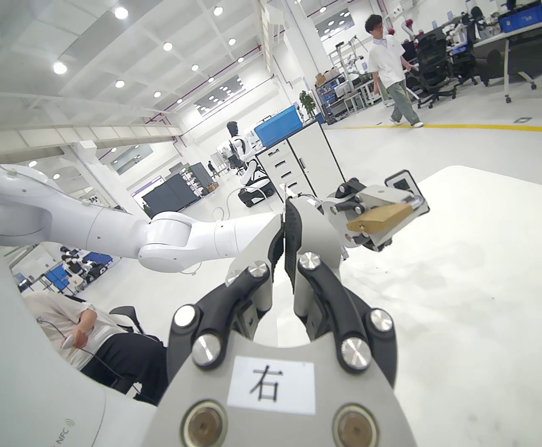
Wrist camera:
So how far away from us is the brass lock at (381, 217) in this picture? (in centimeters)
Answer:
19.5cm
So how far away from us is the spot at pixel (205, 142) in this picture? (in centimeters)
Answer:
692.7cm
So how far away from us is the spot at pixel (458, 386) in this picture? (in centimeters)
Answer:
19.9cm
